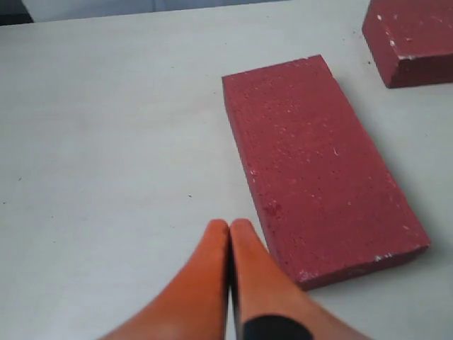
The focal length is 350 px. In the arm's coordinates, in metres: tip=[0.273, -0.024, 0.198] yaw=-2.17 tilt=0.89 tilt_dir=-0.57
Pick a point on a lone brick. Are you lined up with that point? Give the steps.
Lone brick: at (318, 163)
Where the gripper would land if lowered vertically: (235, 317)
Gap right in the image ≈ 0.079 m
Gap up in the image ≈ 0.125 m
Image right, in the arm's axes = (cos(yaw), sin(yaw)) = (cos(-2.17), sin(-2.17)) = (-0.564, -0.826)
Image up, in the arm's axes = (-sin(yaw), cos(yaw)) = (0.826, -0.564)
Move = gap right × image right + gap up × image up = 0.079 × (-0.564, -0.826) + 0.125 × (0.826, -0.564) = (0.059, -0.136) m
Goal = tip + move = (0.273, -0.024) + (0.059, -0.136) = (0.332, -0.160) m
Distance to move = √(0.059² + (-0.136)²) = 0.148 m
Lined up (within 0.02 m)? 0.148 ≥ 0.02, so no
